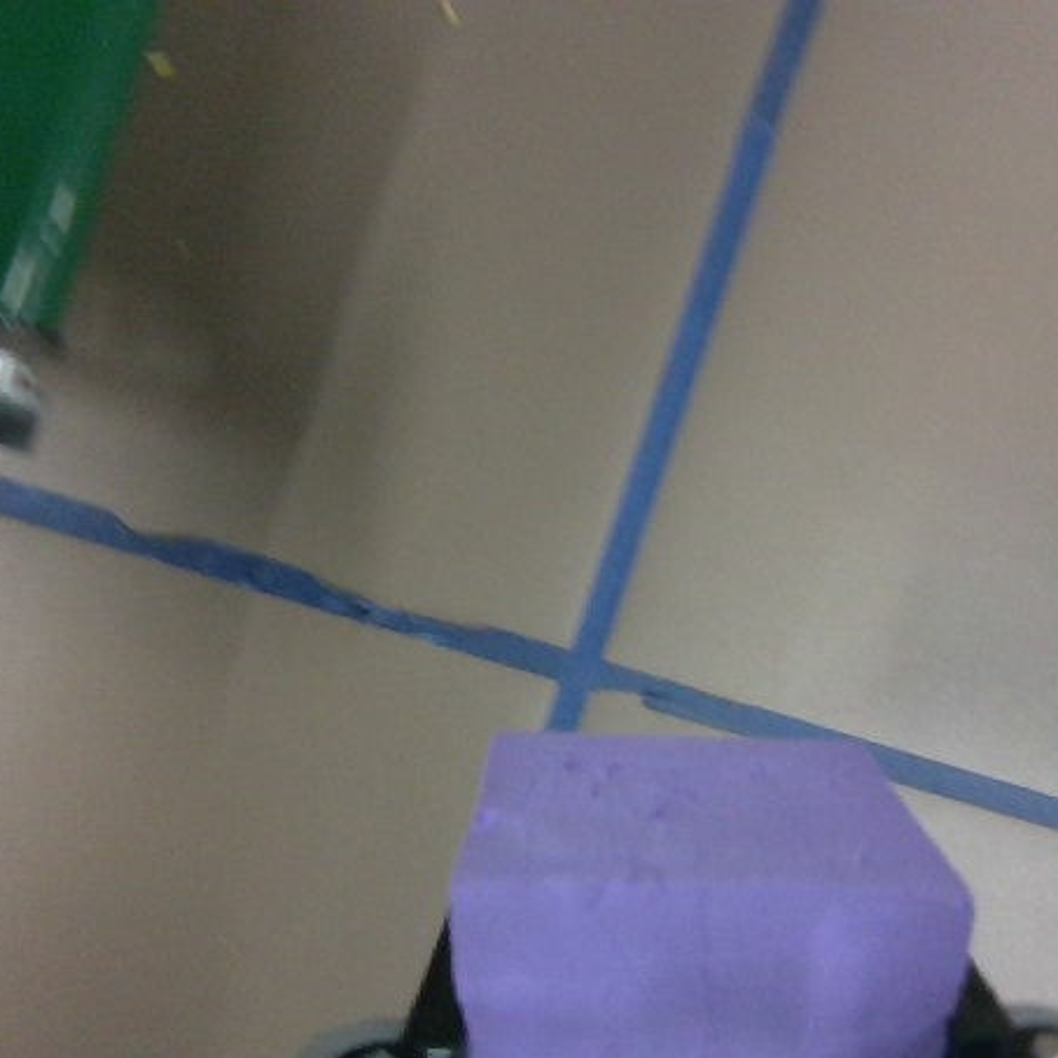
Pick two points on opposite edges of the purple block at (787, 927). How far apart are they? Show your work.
Real size ~ 5.9 cm
Opposite edges: (451, 927), (970, 927)
Size in the image = 970 - 451 = 519 px
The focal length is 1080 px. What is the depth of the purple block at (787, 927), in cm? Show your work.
Depth = focal length * real size / size in the image = 1080 * 5.9 / 519 = 12.3 cm
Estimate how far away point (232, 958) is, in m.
0.313
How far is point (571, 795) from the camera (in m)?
0.141
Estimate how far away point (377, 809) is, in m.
0.312
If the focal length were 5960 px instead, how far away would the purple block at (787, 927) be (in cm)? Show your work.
Depth = focal length * real size / size in the image = 5960 * 5.9 / 519 = 67.8 cm
